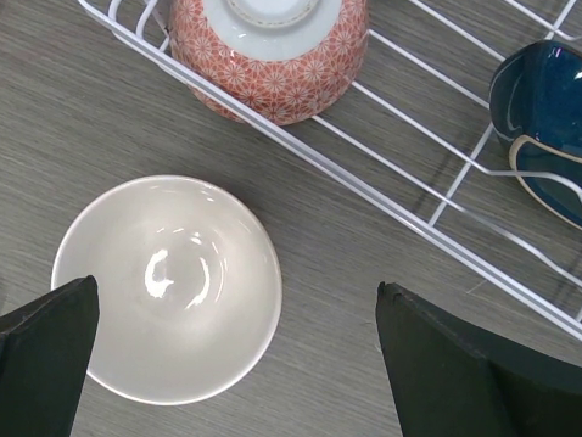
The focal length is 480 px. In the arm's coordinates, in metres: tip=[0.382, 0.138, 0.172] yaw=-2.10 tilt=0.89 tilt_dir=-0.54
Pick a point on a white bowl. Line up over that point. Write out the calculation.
White bowl: at (167, 287)
Spot straight below the gripper: (234, 268)
Error right in the image ≈ -0.041 m
Error up in the image ≈ -0.013 m
Image right, in the arm's axes = (cos(yaw), sin(yaw)) = (cos(-2.10), sin(-2.10)) = (-0.505, -0.863)
Image up, in the arm's axes = (-sin(yaw), cos(yaw)) = (0.863, -0.505)
Move = error right * image right + error up * image up = -0.041 * (-0.505, -0.863) + (-0.013) * (0.863, -0.505) = (0.009, 0.042) m
New position = tip + move = (0.382, 0.138) + (0.009, 0.042) = (0.391, 0.180) m
Length of the move = sqrt(0.009^2 + 0.042^2) = 0.043 m
Lined up to begin with (within 0.02 m)? 0.043 >= 0.02, so no
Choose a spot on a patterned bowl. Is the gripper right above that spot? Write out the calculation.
Patterned bowl: at (269, 32)
Spot straight below the gripper: (234, 268)
Error right in the image ≈ 0.015 m
Error up in the image ≈ 0.117 m
Image right, in the arm's axes = (cos(yaw), sin(yaw)) = (cos(-2.10), sin(-2.10)) = (-0.505, -0.863)
Image up, in the arm's axes = (-sin(yaw), cos(yaw)) = (0.863, -0.505)
Move = error right * image right + error up * image up = 0.015 * (-0.505, -0.863) + 0.117 * (0.863, -0.505) = (0.093, -0.072) m
New position = tip + move = (0.382, 0.138) + (0.093, -0.072) = (0.475, 0.066) m
Length of the move = sqrt(0.093^2 + (-0.072)^2) = 0.118 m
Lined up (within 0.02 m)? 0.118 >= 0.02, so no
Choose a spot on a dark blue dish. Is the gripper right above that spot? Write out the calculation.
Dark blue dish: at (571, 113)
Spot straight below the gripper: (234, 268)
Error right in the image ≈ 0.134 m
Error up in the image ≈ 0.069 m
Image right, in the arm's axes = (cos(yaw), sin(yaw)) = (cos(-2.10), sin(-2.10)) = (-0.505, -0.863)
Image up, in the arm's axes = (-sin(yaw), cos(yaw)) = (0.863, -0.505)
Move = error right * image right + error up * image up = 0.134 * (-0.505, -0.863) + 0.069 * (0.863, -0.505) = (-0.008, -0.150) m
New position = tip + move = (0.382, 0.138) + (-0.008, -0.150) = (0.374, -0.012) m
Length of the move = sqrt((-0.008)^2 + (-0.150)^2) = 0.150 m
Lined up (within 0.02 m)? 0.150 >= 0.02, so no
